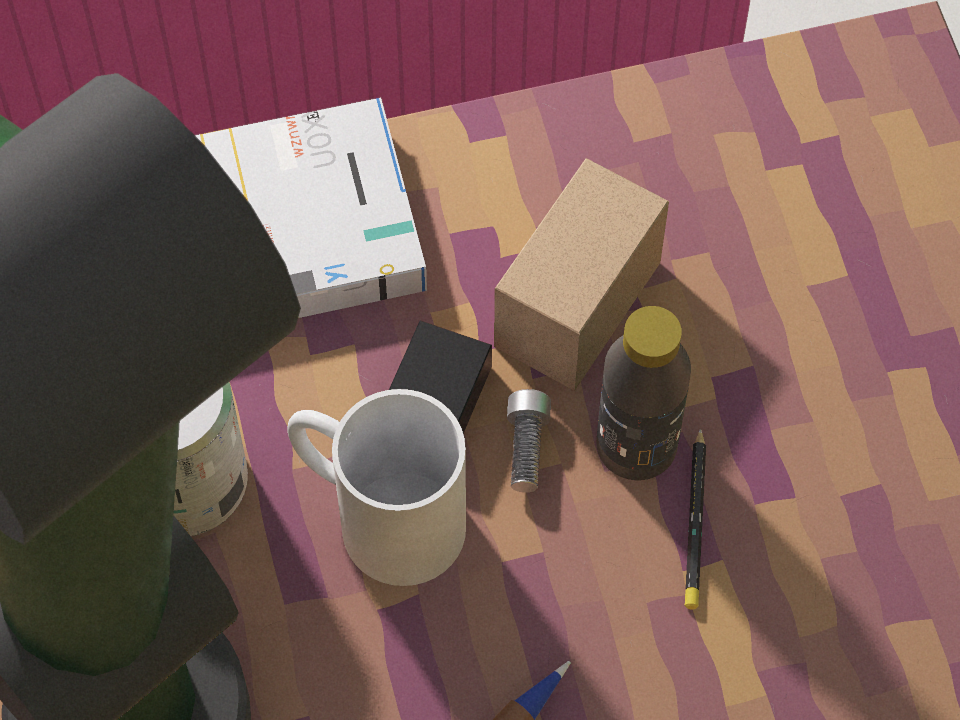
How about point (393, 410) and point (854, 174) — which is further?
point (854, 174)

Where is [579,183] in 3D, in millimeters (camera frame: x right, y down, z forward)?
(57, -101, 1369)

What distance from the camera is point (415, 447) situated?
132.9 cm

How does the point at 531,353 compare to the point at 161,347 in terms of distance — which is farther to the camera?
the point at 531,353

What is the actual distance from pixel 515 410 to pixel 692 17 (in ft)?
2.42

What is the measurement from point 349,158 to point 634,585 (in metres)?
0.31

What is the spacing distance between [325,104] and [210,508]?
72.3 centimetres

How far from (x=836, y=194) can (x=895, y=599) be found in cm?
26.3

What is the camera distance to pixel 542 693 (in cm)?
129.3

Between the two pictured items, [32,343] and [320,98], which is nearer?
[32,343]

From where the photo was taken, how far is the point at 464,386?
135.9 cm

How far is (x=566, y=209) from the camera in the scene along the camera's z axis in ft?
4.47

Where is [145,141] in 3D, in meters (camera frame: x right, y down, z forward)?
(-0.098, -0.064, 0.700)

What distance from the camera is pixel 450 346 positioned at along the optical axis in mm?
1370

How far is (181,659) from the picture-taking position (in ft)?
3.73

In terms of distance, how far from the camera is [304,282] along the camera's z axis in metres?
1.39

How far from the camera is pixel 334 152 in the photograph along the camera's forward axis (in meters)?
1.43

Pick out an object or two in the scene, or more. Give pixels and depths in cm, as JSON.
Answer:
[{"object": "bottle", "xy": [643, 396], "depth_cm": 127.4}, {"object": "mug", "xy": [393, 469], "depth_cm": 135.6}]
